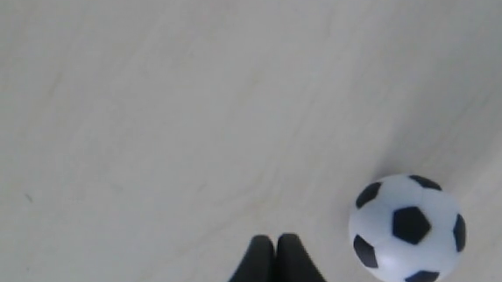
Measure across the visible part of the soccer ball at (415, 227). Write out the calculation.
Physical size ~ 3.3 cm
Edges: (356, 252), (458, 209)
Apparent size = sqrt((458 - 356)**2 + (252 - 209)**2) = 111 px
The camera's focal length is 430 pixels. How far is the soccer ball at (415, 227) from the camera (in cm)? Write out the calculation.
Depth = focal length * physical size / apparent size = 430 * 3.3 / 111 = 12.8 cm
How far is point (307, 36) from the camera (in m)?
0.144
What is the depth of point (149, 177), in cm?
14.7
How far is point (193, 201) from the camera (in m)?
0.150
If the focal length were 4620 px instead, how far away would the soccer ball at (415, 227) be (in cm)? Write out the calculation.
Depth = focal length * physical size / apparent size = 4620 * 3.3 / 111 = 137.4 cm
